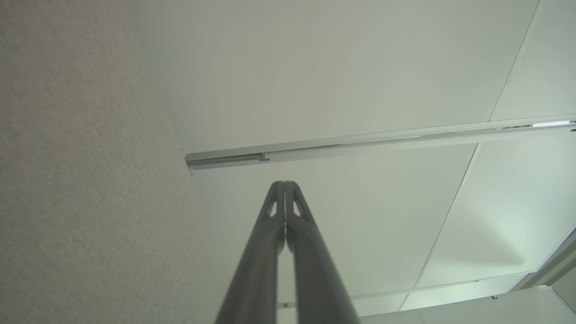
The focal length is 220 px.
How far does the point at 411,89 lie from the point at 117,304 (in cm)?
76.3

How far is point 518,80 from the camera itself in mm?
645

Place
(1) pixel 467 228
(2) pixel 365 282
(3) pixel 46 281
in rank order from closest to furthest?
(3) pixel 46 281 → (1) pixel 467 228 → (2) pixel 365 282

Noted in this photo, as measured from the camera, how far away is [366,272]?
1.11 m

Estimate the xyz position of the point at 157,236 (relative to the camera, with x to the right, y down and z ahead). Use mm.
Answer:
(-155, 78, 258)

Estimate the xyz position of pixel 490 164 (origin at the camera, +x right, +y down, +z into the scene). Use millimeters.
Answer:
(771, -23, 821)

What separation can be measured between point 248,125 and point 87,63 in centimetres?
48.5

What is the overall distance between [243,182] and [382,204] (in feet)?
1.81

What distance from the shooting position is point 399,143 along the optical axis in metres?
0.73

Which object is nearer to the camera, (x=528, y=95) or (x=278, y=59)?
(x=278, y=59)

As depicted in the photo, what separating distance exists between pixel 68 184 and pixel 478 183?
1164 mm

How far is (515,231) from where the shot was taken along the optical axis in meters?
1.05

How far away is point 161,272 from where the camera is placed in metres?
0.26

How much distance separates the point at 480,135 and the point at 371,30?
0.55m

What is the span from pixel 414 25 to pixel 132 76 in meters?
0.63

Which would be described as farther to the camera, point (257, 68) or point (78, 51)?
point (257, 68)

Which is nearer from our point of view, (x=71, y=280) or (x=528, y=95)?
(x=71, y=280)

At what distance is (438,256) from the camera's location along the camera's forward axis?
1093 mm

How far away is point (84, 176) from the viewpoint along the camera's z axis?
0.17m

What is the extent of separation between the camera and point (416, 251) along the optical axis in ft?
3.45

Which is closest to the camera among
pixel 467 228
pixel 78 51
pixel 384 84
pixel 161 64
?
pixel 78 51

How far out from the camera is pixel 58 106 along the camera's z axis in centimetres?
15.0

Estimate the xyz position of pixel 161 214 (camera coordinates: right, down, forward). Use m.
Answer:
(-0.158, 0.054, 0.272)
